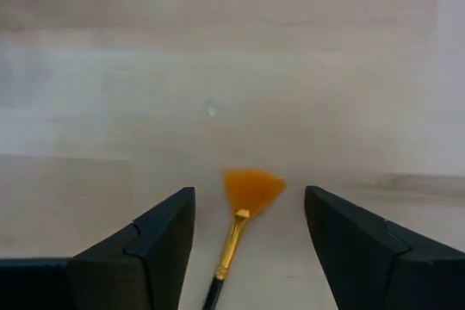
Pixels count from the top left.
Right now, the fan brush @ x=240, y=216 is 0.012 meters from the gripper tips.
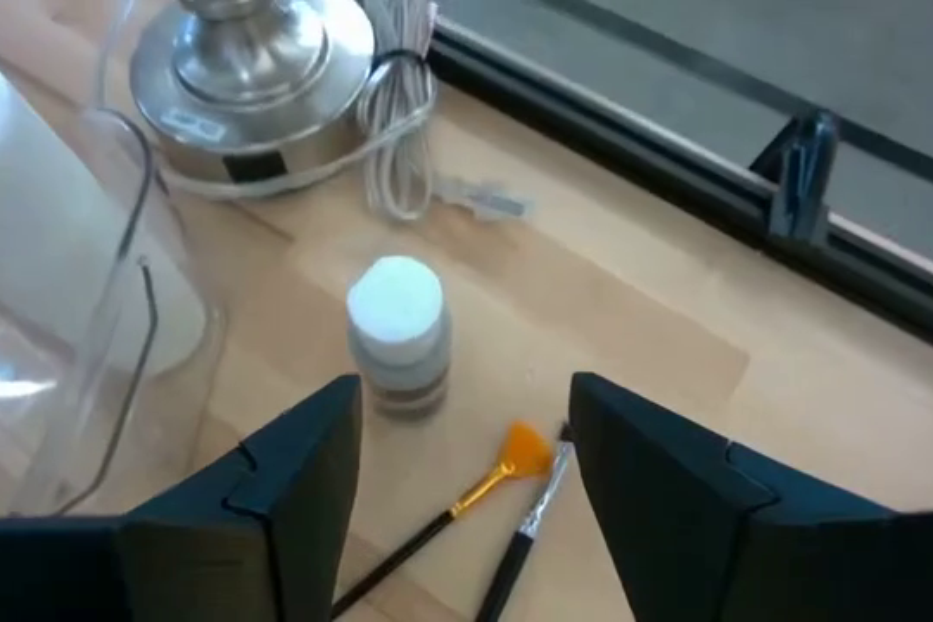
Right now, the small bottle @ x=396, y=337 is 0.048 meters from the gripper tips.
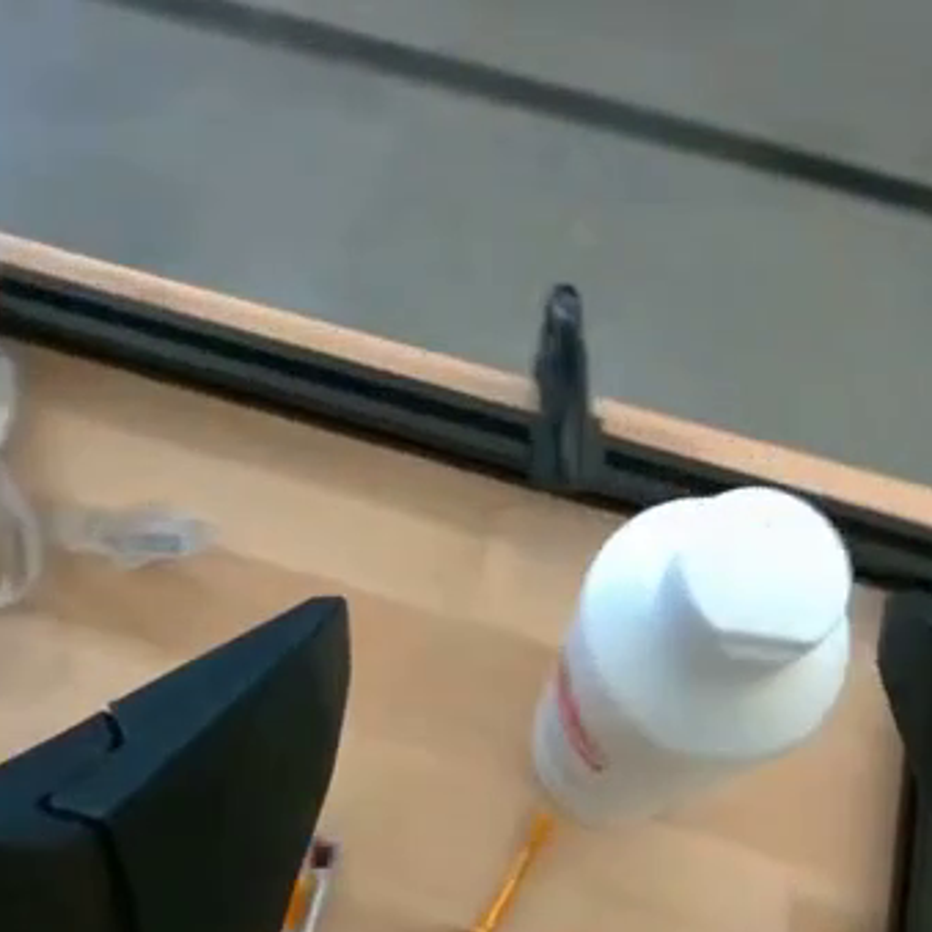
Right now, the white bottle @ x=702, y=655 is 0.032 meters from the gripper tips.
